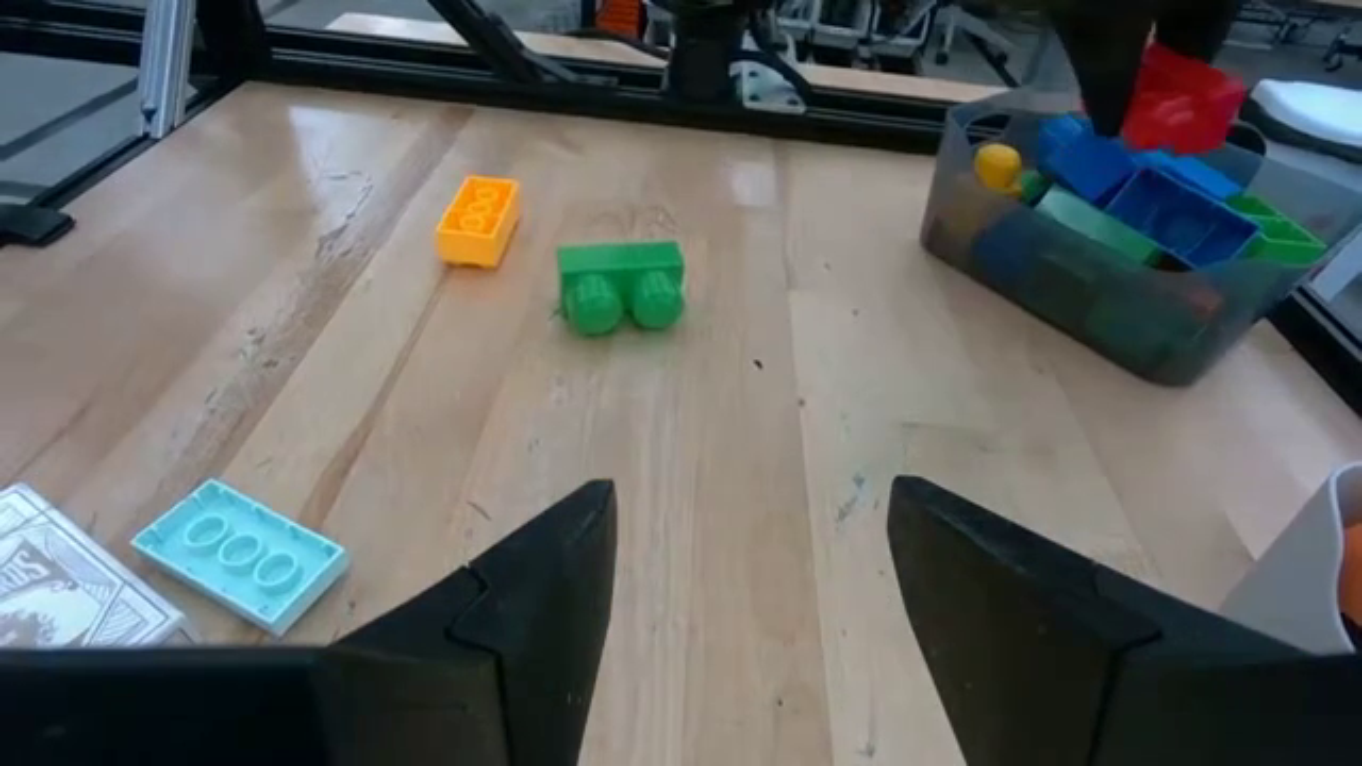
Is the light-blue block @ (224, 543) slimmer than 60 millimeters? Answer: Yes
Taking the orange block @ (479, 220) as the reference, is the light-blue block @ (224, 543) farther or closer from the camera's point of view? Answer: Closer
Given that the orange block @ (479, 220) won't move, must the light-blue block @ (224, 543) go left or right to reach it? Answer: Right
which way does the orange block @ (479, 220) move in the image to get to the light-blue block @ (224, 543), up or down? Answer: Down
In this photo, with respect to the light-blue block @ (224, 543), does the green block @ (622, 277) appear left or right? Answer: Right
